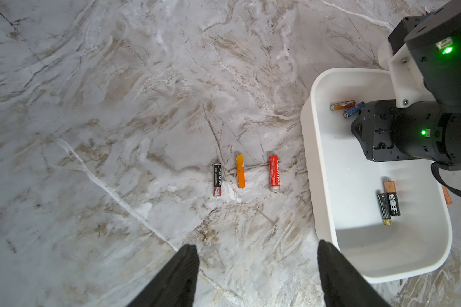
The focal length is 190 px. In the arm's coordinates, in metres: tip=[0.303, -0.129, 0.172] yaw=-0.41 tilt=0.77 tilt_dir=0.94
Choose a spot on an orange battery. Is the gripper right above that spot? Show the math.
Orange battery: at (240, 156)
Where the gripper would land: (233, 222)
Gap right in the picture ≈ 0.006 m
Gap up in the picture ≈ 0.082 m
Picture right, in the arm's axes = (cos(yaw), sin(yaw)) = (cos(-0.41), sin(-0.41)) = (0.917, -0.399)
Picture up, in the arm's axes = (-sin(yaw), cos(yaw)) = (0.399, 0.917)
Move = gap right · picture right + gap up · picture up = 0.006 · (0.917, -0.399) + 0.082 · (0.399, 0.917) = (0.038, 0.073) m
New position = tip + move = (0.303, -0.129) + (0.038, 0.073) = (0.341, -0.056) m
Distance to move = √(0.038² + 0.073²) = 0.082 m
Lined up (within 0.02 m)? 0.082 ≥ 0.02, so no
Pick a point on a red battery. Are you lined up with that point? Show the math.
Red battery: at (273, 158)
Where the gripper would land: (233, 222)
Gap right in the picture ≈ 0.053 m
Gap up in the picture ≈ 0.080 m
Picture right, in the arm's axes = (cos(yaw), sin(yaw)) = (cos(-0.41), sin(-0.41)) = (0.917, -0.399)
Picture up, in the arm's axes = (-sin(yaw), cos(yaw)) = (0.399, 0.917)
Move = gap right · picture right + gap up · picture up = 0.053 · (0.917, -0.399) + 0.080 · (0.399, 0.917) = (0.081, 0.052) m
New position = tip + move = (0.303, -0.129) + (0.081, 0.052) = (0.384, -0.077) m
Distance to move = √(0.081² + 0.052²) = 0.096 m
Lined up (within 0.02 m)? 0.096 ≥ 0.02, so no
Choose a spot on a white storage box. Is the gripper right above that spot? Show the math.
White storage box: at (396, 251)
Where the gripper would land: (233, 222)
Gap right in the picture ≈ 0.223 m
Gap up in the picture ≈ -0.038 m
Picture right, in the arm's axes = (cos(yaw), sin(yaw)) = (cos(-0.41), sin(-0.41)) = (0.917, -0.399)
Picture up, in the arm's axes = (-sin(yaw), cos(yaw)) = (0.399, 0.917)
Move = gap right · picture right + gap up · picture up = 0.223 · (0.917, -0.399) + (-0.038) · (0.399, 0.917) = (0.189, -0.124) m
New position = tip + move = (0.303, -0.129) + (0.189, -0.124) = (0.492, -0.253) m
Distance to move = √(0.189² + (-0.124)²) = 0.226 m
Lined up (within 0.02 m)? 0.226 ≥ 0.02, so no
